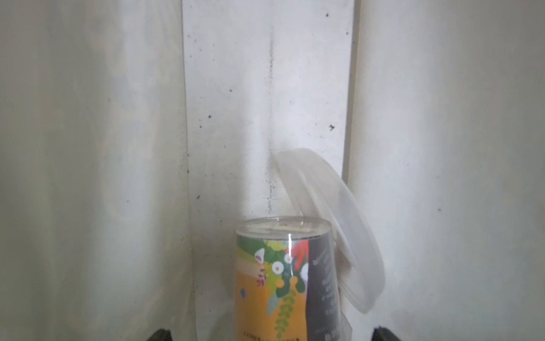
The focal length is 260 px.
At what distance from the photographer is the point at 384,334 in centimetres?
8.0

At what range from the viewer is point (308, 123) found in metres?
0.160

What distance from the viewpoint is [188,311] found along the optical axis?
197mm

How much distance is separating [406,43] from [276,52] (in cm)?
7.3

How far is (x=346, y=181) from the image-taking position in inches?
6.11

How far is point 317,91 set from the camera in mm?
157

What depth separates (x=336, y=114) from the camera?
0.506 ft

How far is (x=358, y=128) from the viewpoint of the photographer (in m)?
0.150

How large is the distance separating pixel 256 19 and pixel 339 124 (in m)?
0.081

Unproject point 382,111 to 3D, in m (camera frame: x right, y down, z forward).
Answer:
(0.061, -0.030, 0.145)

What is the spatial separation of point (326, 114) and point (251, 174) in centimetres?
6.3

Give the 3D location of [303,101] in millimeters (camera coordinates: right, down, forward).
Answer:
(19, -40, 160)

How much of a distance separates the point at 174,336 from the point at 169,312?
0.103 metres

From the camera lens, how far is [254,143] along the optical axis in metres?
0.175

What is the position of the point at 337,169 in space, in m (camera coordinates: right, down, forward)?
(0.039, 0.000, 0.155)

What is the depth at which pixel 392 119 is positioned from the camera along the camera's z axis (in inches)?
5.63
